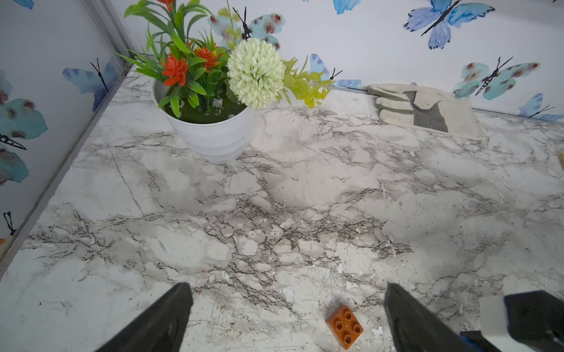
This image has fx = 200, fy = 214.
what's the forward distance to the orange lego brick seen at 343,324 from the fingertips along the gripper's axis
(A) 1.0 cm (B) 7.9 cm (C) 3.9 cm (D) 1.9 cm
(B)
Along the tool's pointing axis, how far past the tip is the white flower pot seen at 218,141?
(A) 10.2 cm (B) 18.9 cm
(B)
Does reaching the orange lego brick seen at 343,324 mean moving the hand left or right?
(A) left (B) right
(B)
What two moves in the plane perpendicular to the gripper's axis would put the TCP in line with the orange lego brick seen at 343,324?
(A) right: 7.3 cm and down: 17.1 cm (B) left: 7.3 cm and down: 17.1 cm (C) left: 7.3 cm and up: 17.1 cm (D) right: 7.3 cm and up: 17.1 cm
(A)
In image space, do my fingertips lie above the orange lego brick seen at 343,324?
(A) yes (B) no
(A)
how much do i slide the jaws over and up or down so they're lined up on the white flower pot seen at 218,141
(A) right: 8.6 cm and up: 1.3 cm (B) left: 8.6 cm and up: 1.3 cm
(B)
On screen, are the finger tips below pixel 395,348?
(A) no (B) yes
(A)
